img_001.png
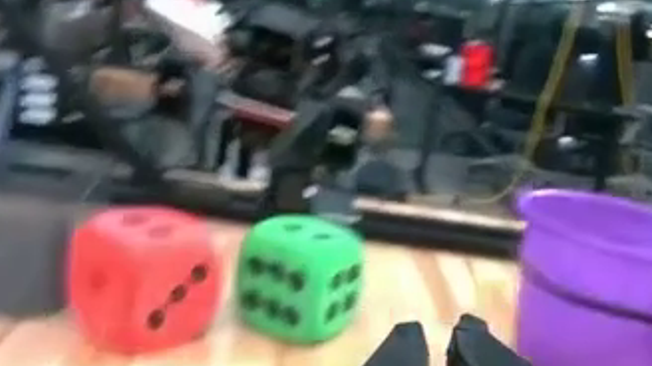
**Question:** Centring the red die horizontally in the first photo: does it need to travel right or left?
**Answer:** right

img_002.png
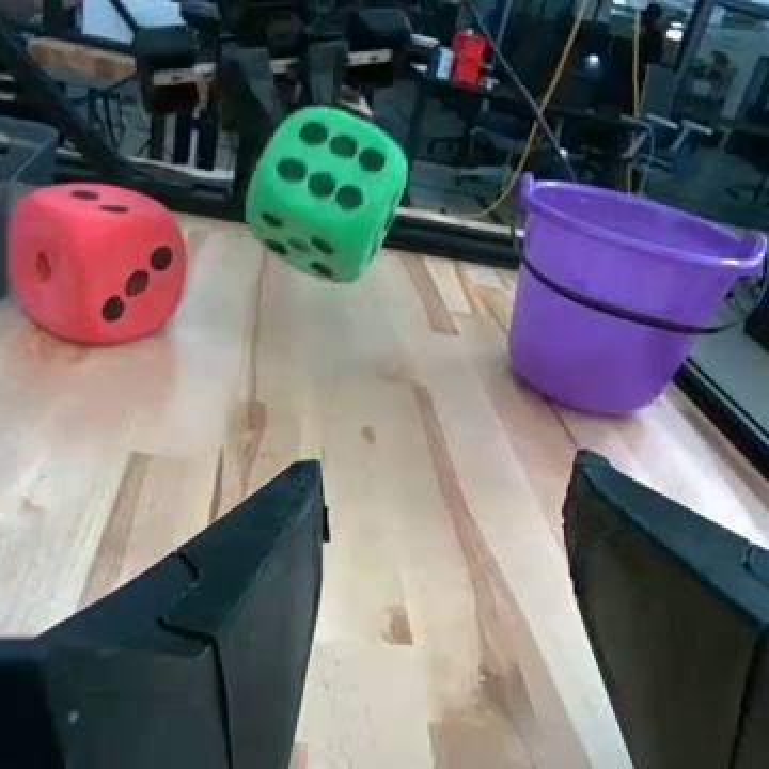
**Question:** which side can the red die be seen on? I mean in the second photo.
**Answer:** left

